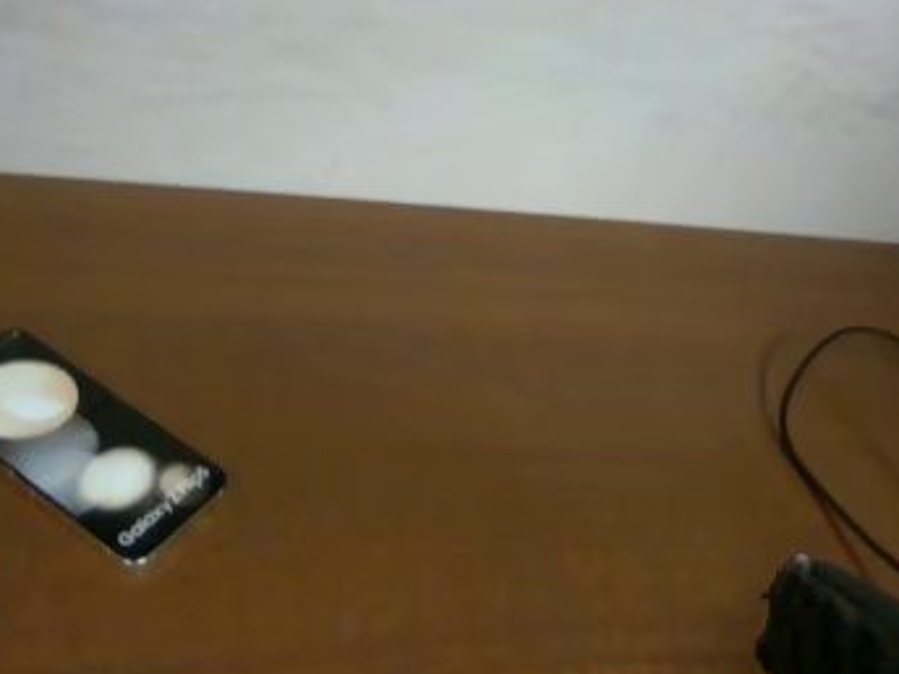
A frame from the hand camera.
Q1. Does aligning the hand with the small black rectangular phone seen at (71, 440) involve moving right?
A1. No

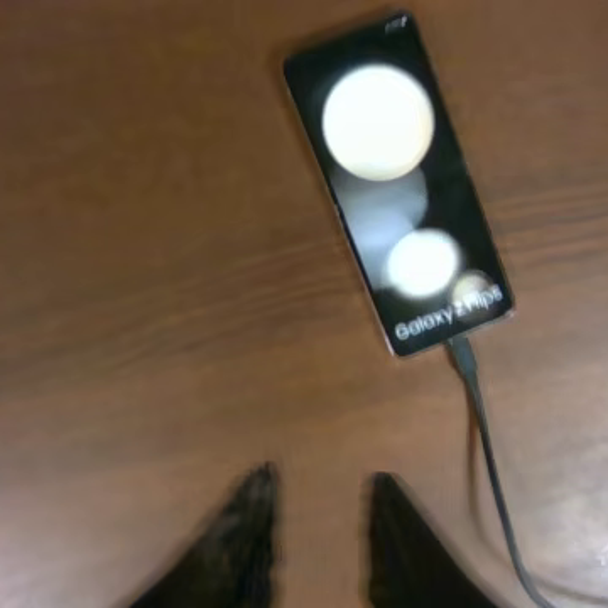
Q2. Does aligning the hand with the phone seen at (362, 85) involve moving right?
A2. Yes

